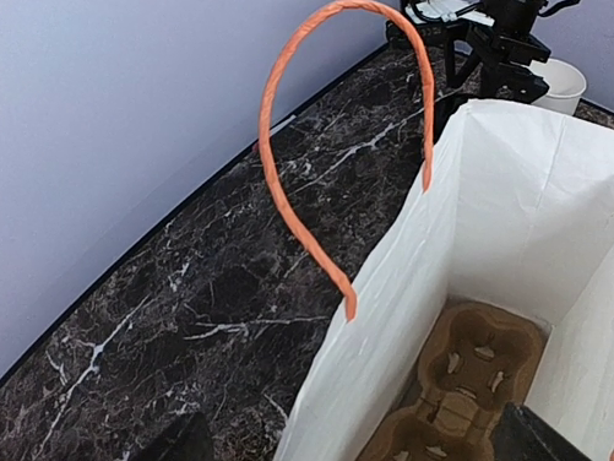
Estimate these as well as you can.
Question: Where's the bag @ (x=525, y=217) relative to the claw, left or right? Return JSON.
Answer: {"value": "right"}

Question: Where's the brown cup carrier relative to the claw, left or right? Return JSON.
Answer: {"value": "right"}

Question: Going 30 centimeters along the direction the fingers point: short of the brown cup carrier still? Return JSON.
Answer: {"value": false}

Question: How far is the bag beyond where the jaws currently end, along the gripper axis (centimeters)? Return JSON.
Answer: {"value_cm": 17.2}

